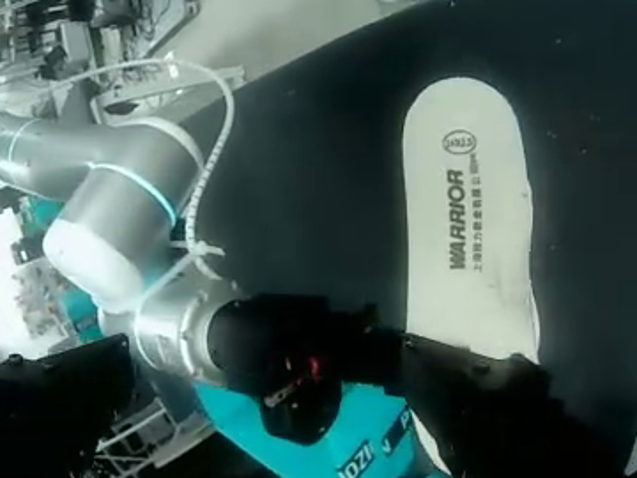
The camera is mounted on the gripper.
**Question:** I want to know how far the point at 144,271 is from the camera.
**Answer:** 301 millimeters

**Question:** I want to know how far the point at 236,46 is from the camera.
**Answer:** 1435 millimeters

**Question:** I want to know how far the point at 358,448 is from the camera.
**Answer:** 427 millimeters

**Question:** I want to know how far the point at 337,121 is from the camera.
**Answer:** 407 millimeters

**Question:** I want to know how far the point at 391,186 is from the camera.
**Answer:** 397 millimeters

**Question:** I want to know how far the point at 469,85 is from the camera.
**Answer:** 162 millimeters

